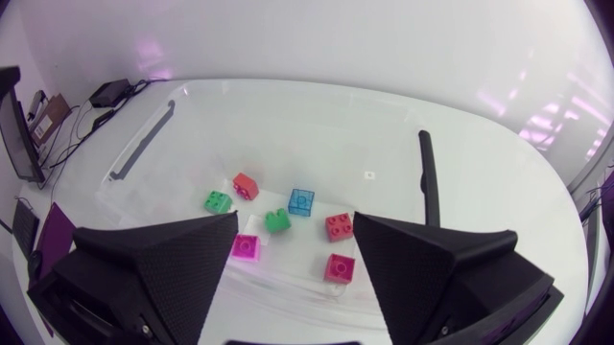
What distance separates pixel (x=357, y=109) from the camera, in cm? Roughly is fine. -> Roughly 19 centimeters from the viewpoint.
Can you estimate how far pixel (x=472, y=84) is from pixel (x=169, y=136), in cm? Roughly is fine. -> Around 65 centimeters, point to point.
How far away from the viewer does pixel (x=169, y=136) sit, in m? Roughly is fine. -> 0.23 meters from the camera.
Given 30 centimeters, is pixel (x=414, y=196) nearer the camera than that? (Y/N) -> Y.
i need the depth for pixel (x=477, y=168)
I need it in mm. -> Approximately 340 millimeters.
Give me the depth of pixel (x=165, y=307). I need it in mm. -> Its depth is about 46 millimeters.
